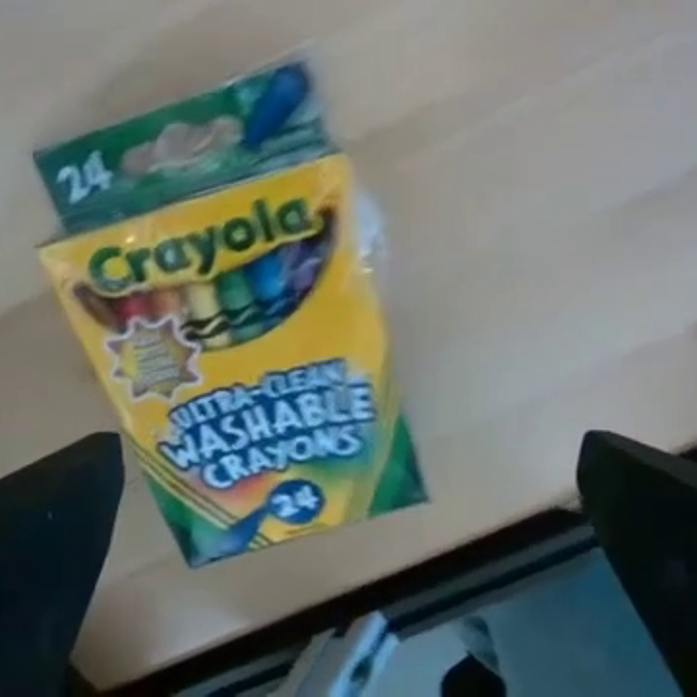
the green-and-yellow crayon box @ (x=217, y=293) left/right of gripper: left
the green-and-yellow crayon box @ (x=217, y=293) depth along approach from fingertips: 4.1 centimeters
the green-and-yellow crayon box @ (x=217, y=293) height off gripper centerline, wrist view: 2.0 centimeters up
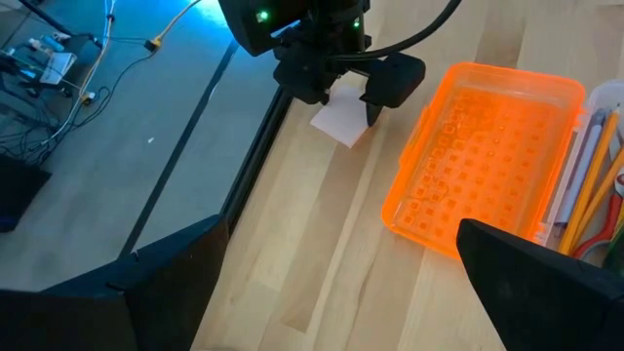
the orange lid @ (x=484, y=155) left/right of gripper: right
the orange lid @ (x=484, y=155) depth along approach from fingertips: 23.7 centimeters
